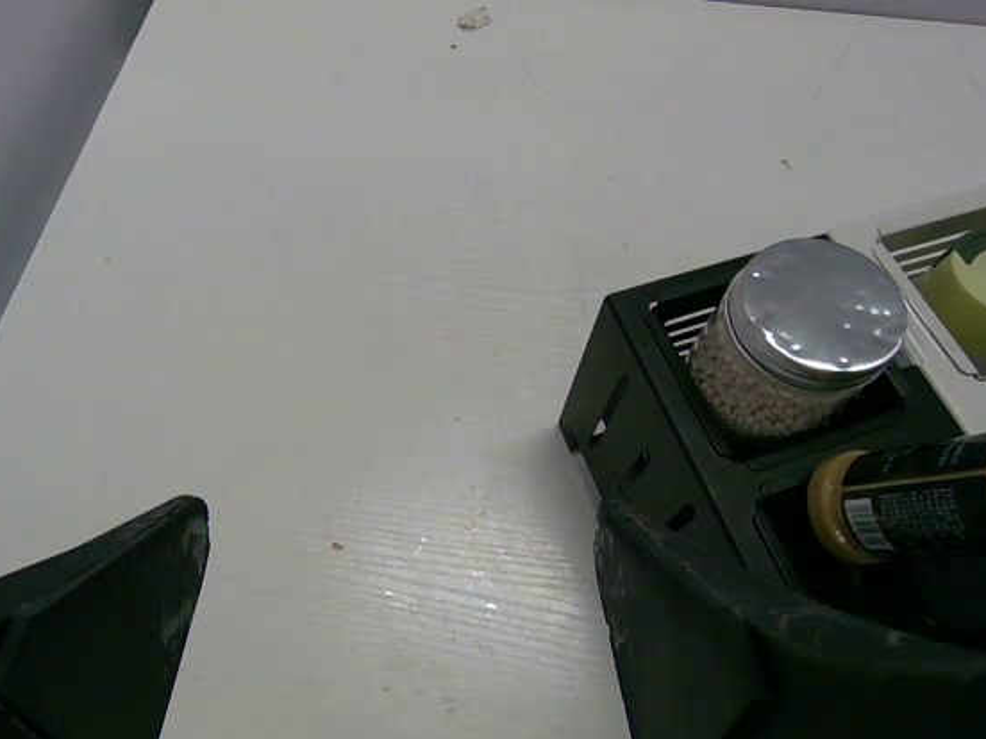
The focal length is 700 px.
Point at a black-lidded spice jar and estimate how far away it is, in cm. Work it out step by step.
Position in the image: (919, 500)
Endpoints: (905, 448), (914, 553)
Size in pixels = sqrt((914 - 905)**2 + (553 - 448)**2) = 105 px
True size ~ 3.3 cm
Depth = focal length * true size / size in pixels = 700 * 3.3 / 105 = 22.0 cm
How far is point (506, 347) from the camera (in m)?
0.436
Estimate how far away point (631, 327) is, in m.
0.288
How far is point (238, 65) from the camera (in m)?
0.546
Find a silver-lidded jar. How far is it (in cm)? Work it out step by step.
Position in the image: (806, 325)
Endpoints: (734, 280), (851, 396)
Size in pixels = sqrt((851 - 734)**2 + (396 - 280)**2) = 165 px
True size ~ 5.6 cm
Depth = focal length * true size / size in pixels = 700 * 5.6 / 165 = 23.8 cm
